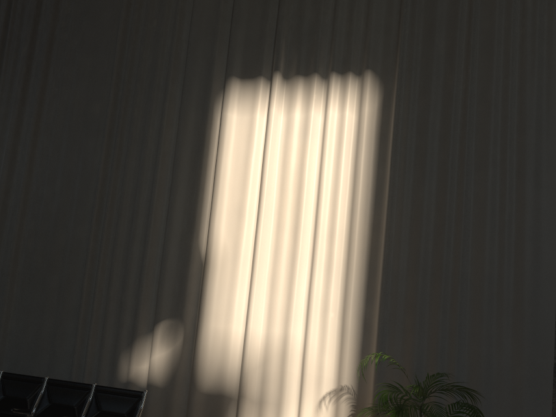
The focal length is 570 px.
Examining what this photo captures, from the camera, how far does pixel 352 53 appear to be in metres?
6.54

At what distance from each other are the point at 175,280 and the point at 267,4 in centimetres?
338

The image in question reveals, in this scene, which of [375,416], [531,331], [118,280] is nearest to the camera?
[375,416]

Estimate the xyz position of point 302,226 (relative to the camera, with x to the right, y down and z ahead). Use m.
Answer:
(0.27, 0.20, 6.19)

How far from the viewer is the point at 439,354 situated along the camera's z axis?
5.43m

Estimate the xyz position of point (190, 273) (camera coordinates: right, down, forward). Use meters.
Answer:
(-0.99, 0.73, 6.42)

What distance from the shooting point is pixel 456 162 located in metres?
5.91

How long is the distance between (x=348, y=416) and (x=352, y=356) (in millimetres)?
600

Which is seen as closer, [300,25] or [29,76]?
[300,25]

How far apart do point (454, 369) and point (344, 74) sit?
11.0 feet

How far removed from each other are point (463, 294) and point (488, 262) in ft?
1.27

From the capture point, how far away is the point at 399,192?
6.01 metres

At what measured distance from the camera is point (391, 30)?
21.3 ft

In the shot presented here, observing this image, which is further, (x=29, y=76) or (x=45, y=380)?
(x=29, y=76)

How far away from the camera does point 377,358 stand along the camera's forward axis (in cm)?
493

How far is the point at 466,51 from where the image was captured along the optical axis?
6189 mm

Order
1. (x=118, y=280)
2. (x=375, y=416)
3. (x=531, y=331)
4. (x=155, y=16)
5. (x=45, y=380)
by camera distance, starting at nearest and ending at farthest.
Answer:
(x=375, y=416) < (x=531, y=331) < (x=45, y=380) < (x=118, y=280) < (x=155, y=16)

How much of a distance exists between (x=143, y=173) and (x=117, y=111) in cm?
98

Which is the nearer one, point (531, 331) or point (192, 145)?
point (531, 331)

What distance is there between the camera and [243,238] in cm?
635

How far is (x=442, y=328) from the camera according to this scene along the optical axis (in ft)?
18.0

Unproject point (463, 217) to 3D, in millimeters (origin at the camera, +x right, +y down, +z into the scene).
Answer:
(1824, 93, 5694)

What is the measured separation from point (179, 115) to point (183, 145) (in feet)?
1.47
